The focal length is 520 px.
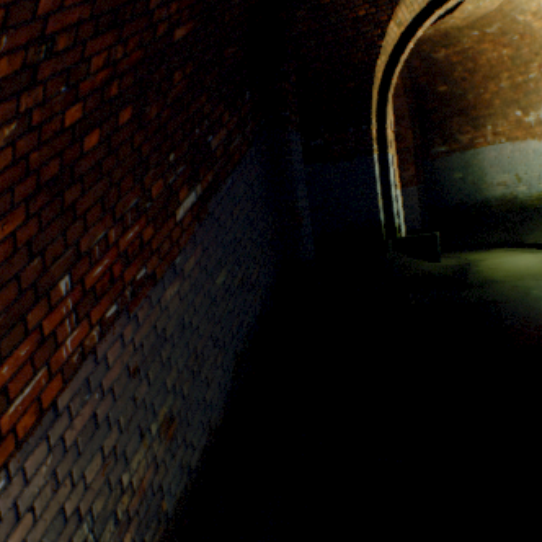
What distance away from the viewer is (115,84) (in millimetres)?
2850

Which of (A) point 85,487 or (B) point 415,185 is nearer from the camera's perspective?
(A) point 85,487

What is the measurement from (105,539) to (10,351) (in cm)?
115

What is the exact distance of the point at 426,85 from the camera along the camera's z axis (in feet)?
42.7

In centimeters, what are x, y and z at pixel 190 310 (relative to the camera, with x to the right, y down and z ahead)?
(-55, 29, 363)

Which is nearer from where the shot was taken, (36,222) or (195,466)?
(36,222)

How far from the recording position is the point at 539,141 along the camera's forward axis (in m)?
11.9

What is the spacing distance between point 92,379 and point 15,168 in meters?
1.10

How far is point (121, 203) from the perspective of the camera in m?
3.03

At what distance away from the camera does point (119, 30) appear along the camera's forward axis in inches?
108

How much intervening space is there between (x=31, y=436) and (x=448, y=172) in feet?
42.8

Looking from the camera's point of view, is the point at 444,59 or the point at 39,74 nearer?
the point at 39,74

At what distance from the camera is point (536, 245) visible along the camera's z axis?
413 inches

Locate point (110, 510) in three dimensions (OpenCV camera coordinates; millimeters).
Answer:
(-843, 1274, 2757)

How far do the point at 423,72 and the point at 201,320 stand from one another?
11223 millimetres

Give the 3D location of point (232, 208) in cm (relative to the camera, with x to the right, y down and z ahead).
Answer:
(-30, -50, 435)

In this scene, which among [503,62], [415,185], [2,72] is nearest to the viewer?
[2,72]

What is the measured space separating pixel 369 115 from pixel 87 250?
762 centimetres

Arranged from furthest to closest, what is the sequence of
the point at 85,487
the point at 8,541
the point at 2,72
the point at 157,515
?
the point at 157,515 → the point at 85,487 → the point at 8,541 → the point at 2,72

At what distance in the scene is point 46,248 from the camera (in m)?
2.50

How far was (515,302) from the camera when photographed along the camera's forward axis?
20.4 feet

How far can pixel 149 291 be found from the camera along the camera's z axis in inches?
127

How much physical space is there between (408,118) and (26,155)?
39.9 feet
